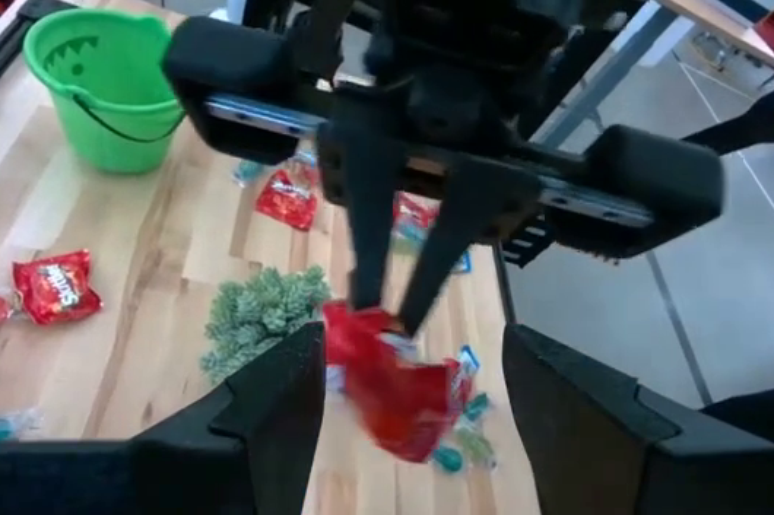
Query: Give the distance from the end effector fingertips to the spiky green plant.
A: 12.8 in B: 6.4 in
Result: A
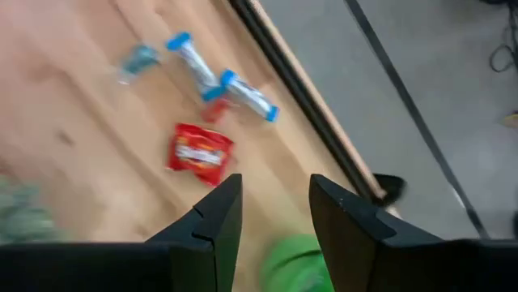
Query: Give the distance from the end effector fingertips to the red candy packet at pixel (200, 147).
A: 9.6 in B: 4.9 in
Result: A
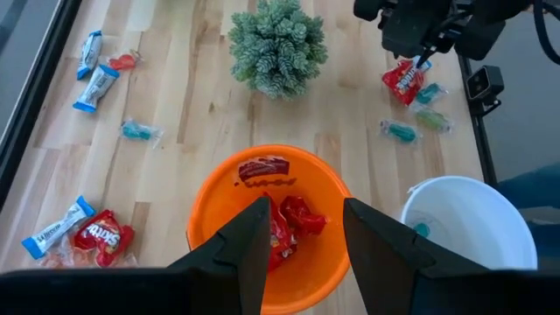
Query: Give the distance from the end effector fingertips to the white bucket at pixel (458, 213).
A: 7.7 in B: 13.9 in
Result: B
